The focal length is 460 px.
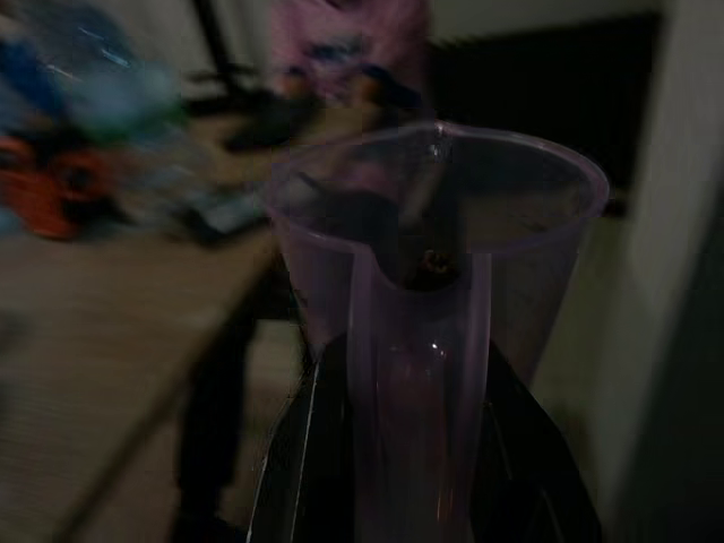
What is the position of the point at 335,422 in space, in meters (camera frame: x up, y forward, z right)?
(-0.023, 0.068, -0.004)

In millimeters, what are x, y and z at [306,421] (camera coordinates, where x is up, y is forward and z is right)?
(-24, 70, -9)

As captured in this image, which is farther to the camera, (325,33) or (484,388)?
(325,33)

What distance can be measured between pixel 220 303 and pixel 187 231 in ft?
0.32

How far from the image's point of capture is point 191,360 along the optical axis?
0.803 feet

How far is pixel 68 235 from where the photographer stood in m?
0.40

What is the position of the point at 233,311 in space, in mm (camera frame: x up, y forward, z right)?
(-27, 274, -78)

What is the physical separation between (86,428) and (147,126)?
0.20 metres

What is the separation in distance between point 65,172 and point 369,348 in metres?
0.36

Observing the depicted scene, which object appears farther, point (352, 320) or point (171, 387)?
point (171, 387)

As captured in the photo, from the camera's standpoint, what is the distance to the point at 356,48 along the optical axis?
969 millimetres

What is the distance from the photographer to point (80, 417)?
222 mm

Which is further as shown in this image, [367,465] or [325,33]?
[325,33]

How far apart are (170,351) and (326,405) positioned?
0.691 feet

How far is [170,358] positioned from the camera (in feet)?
0.81

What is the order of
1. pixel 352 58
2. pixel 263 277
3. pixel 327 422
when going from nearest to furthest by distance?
pixel 327 422 → pixel 263 277 → pixel 352 58

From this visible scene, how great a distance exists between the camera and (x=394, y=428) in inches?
3.21

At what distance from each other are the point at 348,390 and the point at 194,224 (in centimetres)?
31.1

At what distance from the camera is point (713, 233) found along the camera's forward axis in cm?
42.2

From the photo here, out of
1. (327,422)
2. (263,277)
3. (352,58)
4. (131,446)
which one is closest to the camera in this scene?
(327,422)

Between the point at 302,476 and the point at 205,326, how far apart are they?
0.721ft

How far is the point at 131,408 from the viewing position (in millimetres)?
221

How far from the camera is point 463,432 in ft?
0.24
